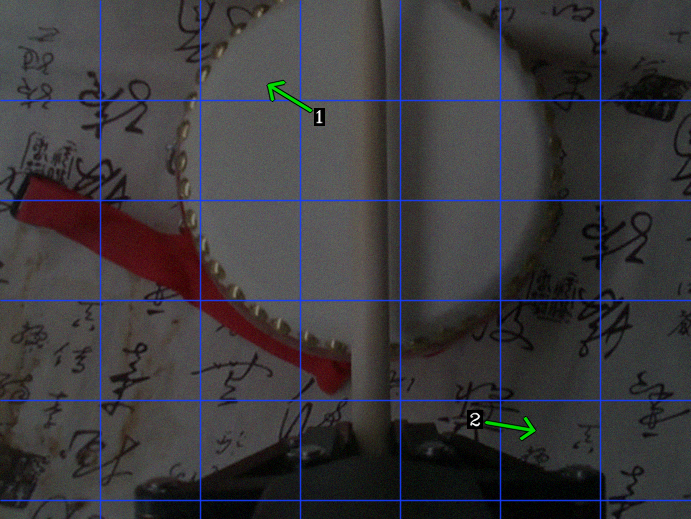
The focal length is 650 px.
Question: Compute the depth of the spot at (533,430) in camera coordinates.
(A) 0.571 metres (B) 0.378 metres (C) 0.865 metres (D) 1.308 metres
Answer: (B)

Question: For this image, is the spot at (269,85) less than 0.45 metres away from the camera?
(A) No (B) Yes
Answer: (B)

